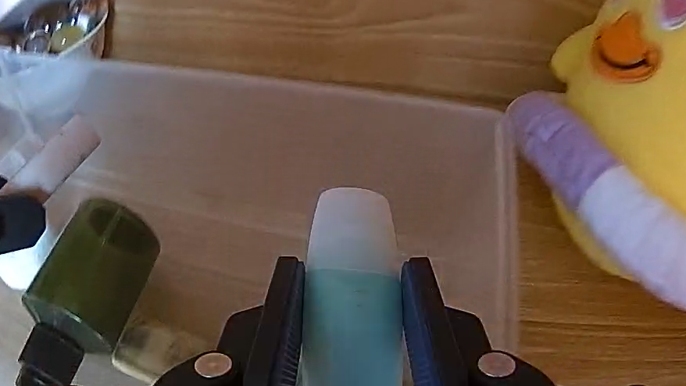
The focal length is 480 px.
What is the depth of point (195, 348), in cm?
16.1
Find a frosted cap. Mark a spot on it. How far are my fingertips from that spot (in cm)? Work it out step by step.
Where the fingertips would meet: at (351, 289), depth ≈ 12.9 cm
Frosted cap: at (350, 234), depth ≈ 12.4 cm
Ahead = object depth − fingertip depth = 12.4 − 12.9 = -0.5 cm
Right of the fingertips ≈ 0.0 cm
Down from the fingertips ≈ -1.6 cm
Straight-line distance = √(ahead² + right² + down²) = √((-0.5)² + 0.0² + (-1.6)²) = 1.7 cm
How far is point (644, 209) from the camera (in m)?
0.13
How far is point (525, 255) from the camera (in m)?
0.21
